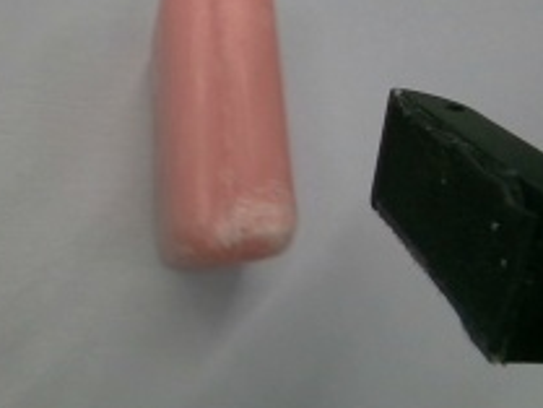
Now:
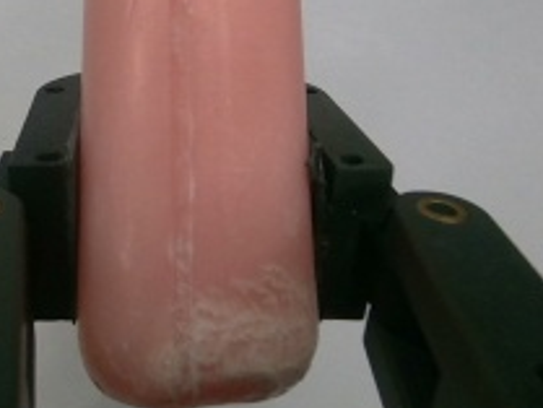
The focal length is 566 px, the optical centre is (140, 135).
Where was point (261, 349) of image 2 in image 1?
moved
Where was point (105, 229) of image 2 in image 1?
moved
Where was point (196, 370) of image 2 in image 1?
moved
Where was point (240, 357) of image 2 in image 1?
moved
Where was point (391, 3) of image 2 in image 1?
out of view
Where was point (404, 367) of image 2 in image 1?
on the gripper
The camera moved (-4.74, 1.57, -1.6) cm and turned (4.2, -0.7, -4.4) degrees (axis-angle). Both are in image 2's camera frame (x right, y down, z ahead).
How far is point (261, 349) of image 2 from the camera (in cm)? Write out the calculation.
Match in image 1: it moved, so can't triangulate
Depth by eye ~ 7.3 cm
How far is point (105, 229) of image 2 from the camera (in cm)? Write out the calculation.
Match in image 1: it moved, so can't triangulate
Depth by eye ~ 7.8 cm
